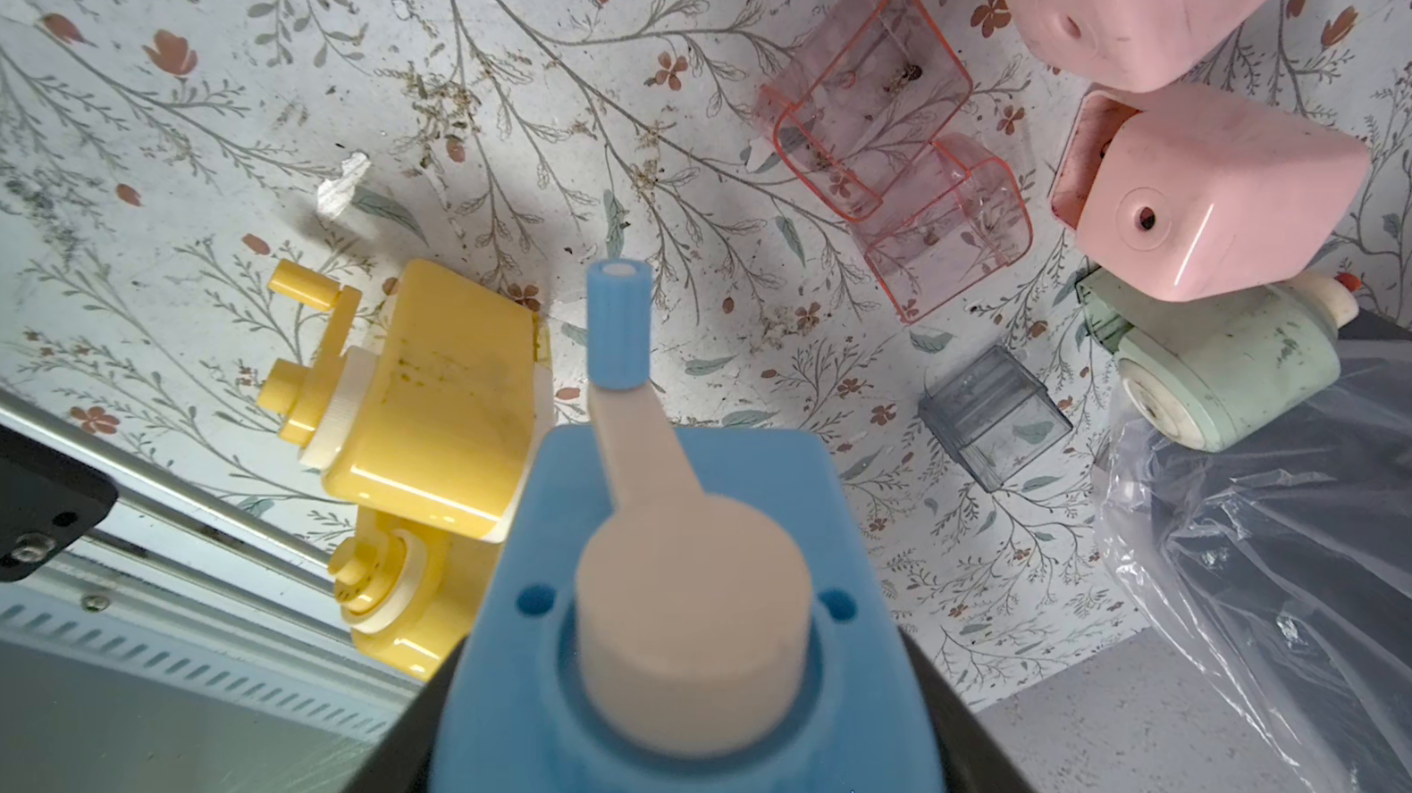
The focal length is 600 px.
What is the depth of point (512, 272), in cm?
24.1
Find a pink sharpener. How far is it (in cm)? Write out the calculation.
Position in the image: (1206, 187)
Edge pixels: (1167, 300), (1238, 95)
Apparent size = √((1238 − 1167)² + (300 − 95)²) = 217 px
Actual size ≈ 7.8 cm
Depth = focal length × actual size / apparent size = 600 × 7.8 / 217 = 21.6 cm
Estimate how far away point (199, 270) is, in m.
0.213
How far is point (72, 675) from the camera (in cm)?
31.1
